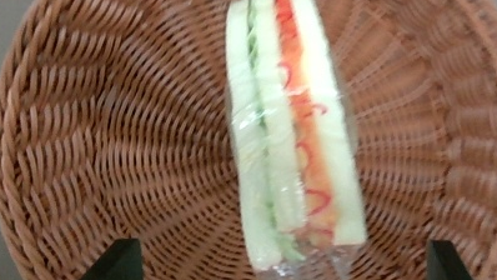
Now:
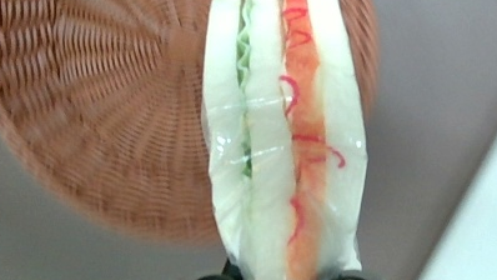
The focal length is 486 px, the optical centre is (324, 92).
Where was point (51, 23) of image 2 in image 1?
[97, 95]
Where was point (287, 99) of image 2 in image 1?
moved
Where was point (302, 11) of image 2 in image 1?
moved
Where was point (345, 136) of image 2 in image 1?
moved
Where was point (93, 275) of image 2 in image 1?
out of view
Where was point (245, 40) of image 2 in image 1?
moved
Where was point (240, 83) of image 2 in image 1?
moved
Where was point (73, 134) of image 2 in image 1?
[101, 243]
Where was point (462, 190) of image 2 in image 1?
out of view
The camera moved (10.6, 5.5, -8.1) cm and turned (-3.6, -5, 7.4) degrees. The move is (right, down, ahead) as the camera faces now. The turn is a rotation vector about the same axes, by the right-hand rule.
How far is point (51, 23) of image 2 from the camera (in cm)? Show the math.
Match in image 1: (97, 95)
Lens distortion: small
Without the rotation = (97, 95) rotated by (3.6, 5, -7.4) degrees = (147, 90)
Shift in x = 147 - 51 = 96 px
Pixels from centre = 147 - 324 = -177 px
Depth = (focal length × move right - pixels from centre × move ahead) / shift = (486 × 10.6 - (-177) × (-8.1)) / 96 = (5151.6 - 1433.7) / 96 = 3717.9 / 96 = 38.7 cm
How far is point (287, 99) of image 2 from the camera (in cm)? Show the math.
Match in image 1: it moved, so can't triangulate
Depth by eye ≈ 13.5 cm
